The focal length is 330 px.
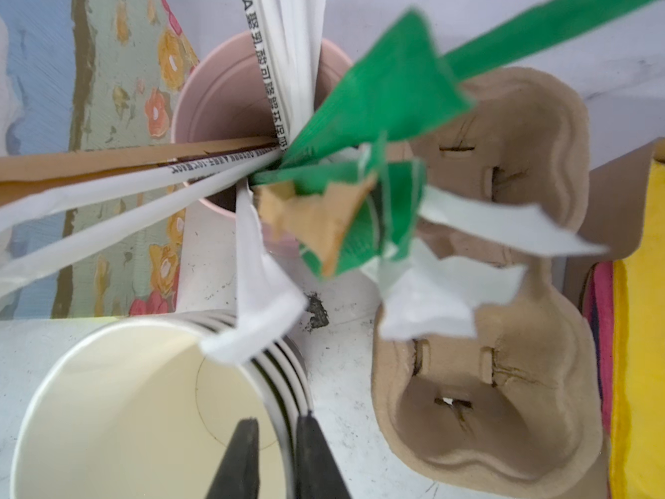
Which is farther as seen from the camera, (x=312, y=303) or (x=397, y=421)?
(x=312, y=303)

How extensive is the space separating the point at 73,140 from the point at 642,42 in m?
0.38

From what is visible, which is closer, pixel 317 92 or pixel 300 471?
pixel 300 471

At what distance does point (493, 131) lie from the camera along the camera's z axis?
23.6 cm

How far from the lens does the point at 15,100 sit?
10.7cm

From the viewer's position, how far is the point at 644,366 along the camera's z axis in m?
0.20

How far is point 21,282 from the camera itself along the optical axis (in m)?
0.07

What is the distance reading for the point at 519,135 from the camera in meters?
0.23

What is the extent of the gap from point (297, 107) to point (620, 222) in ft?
0.62

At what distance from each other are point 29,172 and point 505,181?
0.25 m

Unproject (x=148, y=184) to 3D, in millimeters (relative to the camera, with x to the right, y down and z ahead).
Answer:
(-65, -22, 109)

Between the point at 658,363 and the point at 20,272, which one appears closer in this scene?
the point at 20,272

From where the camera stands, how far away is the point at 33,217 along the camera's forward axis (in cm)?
7.2

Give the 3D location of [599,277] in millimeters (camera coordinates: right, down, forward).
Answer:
(148, 15, 223)

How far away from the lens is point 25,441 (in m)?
0.09

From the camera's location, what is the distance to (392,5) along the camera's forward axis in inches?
11.55

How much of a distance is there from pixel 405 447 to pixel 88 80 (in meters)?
0.24
